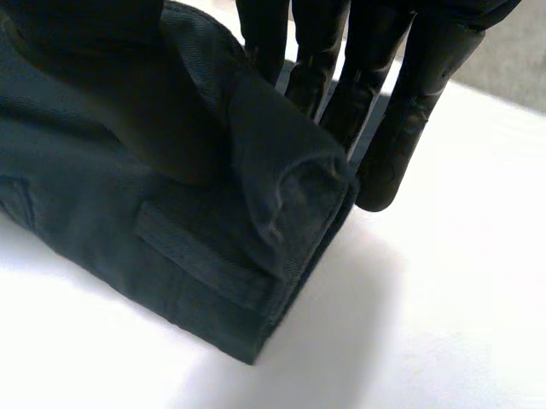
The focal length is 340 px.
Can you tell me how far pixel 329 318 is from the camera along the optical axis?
15.8cm

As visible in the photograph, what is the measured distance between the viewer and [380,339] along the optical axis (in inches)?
6.06

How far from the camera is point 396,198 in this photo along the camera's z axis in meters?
0.247

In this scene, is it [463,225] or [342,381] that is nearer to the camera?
[342,381]

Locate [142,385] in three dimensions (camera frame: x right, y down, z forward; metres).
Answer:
(-0.048, 0.069, 0.125)

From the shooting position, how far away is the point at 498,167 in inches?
13.00

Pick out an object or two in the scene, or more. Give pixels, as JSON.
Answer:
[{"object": "folded waistband", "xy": [196, 256]}]

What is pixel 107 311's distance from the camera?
141 mm

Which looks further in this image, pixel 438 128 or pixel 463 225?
pixel 438 128

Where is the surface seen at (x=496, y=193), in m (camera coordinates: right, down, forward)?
(0.192, -0.007, 0.284)

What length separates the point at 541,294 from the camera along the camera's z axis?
0.199 meters

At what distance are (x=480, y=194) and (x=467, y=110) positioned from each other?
10.08 inches

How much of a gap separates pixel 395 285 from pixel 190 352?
0.111 meters

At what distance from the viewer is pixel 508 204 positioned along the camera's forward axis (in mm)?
275

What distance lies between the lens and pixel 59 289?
0.477 ft

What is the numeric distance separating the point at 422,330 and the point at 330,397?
0.061m

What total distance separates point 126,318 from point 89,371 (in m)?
0.023

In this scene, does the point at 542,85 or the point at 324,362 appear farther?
the point at 542,85
